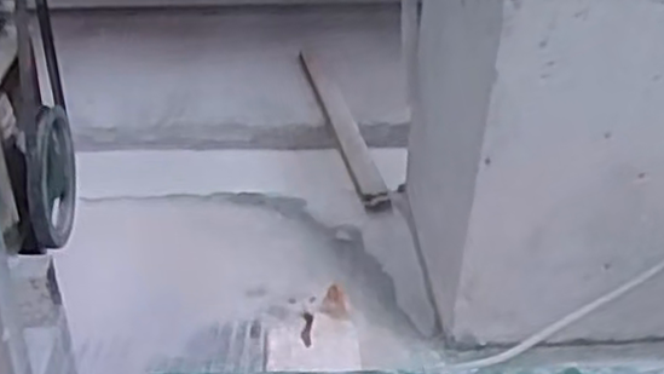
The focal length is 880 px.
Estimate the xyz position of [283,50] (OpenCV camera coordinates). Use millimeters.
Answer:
(-157, -441, 2861)

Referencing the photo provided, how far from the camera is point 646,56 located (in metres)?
1.449

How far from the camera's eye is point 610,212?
5.250 feet

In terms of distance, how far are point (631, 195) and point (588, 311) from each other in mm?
248

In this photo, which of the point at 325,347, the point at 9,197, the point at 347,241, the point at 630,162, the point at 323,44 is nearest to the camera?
the point at 325,347

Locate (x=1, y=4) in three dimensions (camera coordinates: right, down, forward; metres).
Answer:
(-0.445, -0.246, 1.169)

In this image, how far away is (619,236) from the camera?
162.4 centimetres

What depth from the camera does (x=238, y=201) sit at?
2.213 meters

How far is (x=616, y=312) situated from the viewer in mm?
1703

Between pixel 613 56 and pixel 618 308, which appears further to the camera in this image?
pixel 618 308

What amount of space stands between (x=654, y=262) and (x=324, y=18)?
1592 mm

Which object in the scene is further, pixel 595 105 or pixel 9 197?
pixel 595 105

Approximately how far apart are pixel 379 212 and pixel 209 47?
0.979 m

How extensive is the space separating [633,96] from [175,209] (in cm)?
115.4

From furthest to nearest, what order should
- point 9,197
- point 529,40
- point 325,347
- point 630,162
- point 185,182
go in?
point 185,182 > point 630,162 > point 529,40 > point 9,197 > point 325,347

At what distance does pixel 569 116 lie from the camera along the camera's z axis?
1.503 m

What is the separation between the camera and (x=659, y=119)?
1513mm

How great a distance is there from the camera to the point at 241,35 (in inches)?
114.80

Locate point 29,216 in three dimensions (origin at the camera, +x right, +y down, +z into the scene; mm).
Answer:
(-430, 41, 1229)

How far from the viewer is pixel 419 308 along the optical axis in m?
1.952

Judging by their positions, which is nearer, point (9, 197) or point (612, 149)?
point (9, 197)

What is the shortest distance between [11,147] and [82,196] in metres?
0.983

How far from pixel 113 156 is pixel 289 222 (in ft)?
1.886
